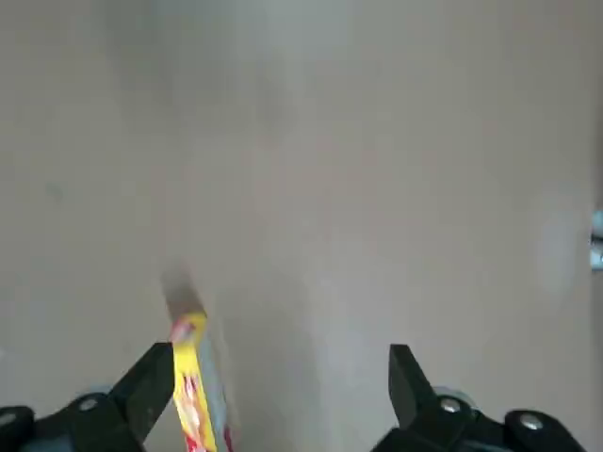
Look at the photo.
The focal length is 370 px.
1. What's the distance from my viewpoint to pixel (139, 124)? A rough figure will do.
Somewhere near 0.41 m.
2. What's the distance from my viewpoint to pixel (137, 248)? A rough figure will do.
Somewhere near 0.43 m.
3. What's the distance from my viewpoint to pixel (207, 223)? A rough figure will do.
Somewhere near 0.43 m.
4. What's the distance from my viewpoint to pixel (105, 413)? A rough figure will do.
Somewhere near 0.09 m.
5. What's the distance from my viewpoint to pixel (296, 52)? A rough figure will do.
Somewhere near 0.40 m.
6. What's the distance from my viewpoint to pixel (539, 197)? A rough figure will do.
Somewhere near 0.45 m.
